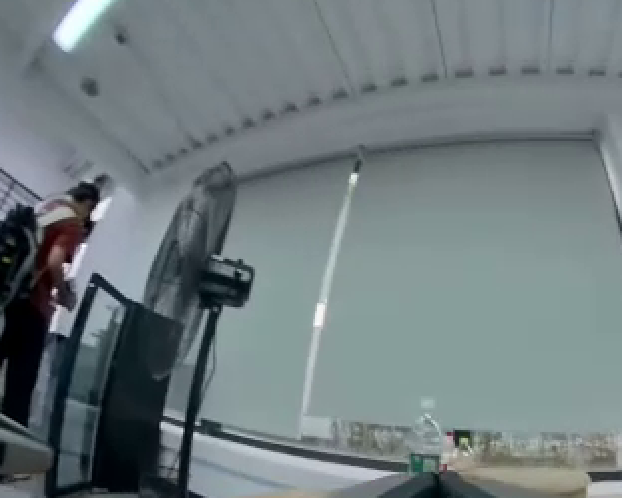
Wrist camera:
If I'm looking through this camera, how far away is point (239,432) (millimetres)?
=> Point (239,432) sits 1888 millimetres from the camera.
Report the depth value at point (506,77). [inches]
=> Point (506,77) lies at roughly 75.6 inches from the camera.
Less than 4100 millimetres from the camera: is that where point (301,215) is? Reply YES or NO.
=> YES
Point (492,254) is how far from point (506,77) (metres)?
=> The real-world distance between point (506,77) and point (492,254) is approximately 1.486 metres.
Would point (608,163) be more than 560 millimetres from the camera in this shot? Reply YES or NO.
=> YES
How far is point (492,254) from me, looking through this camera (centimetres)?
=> The range from the camera to point (492,254) is 154.2 centimetres.
